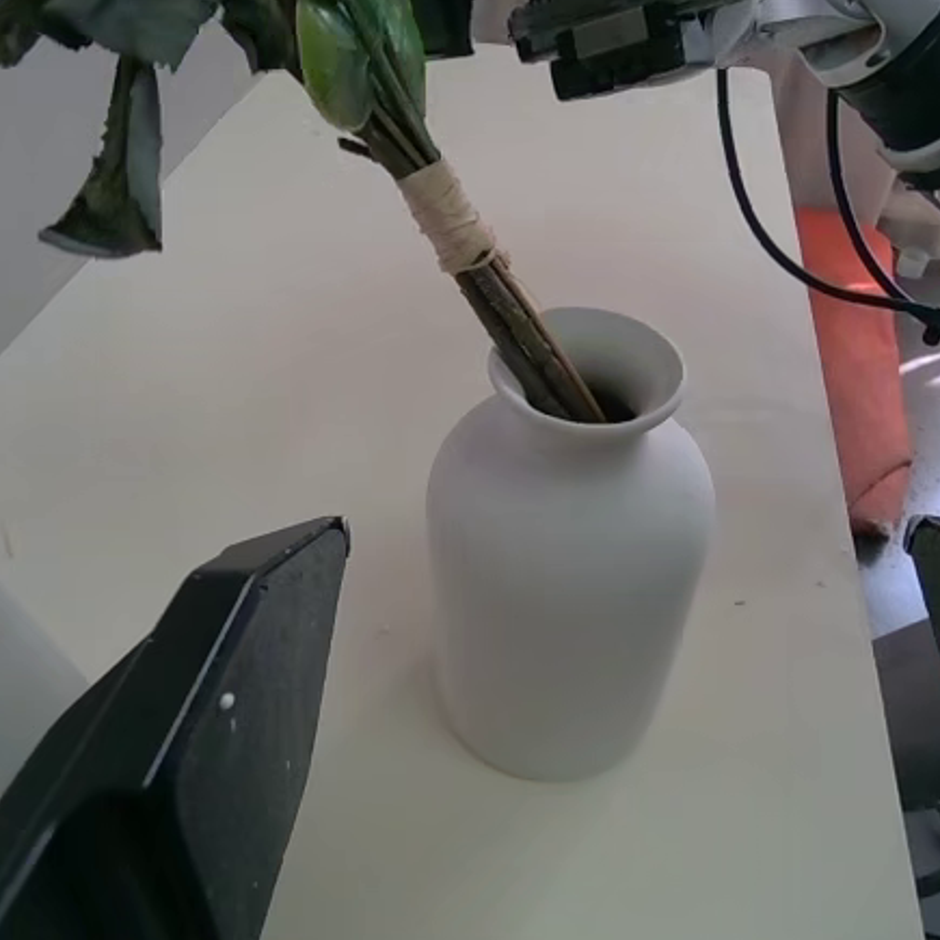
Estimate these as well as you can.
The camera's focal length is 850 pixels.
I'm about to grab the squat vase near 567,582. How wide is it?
around 7.1 centimeters
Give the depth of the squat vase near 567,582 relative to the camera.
around 20.2 centimeters
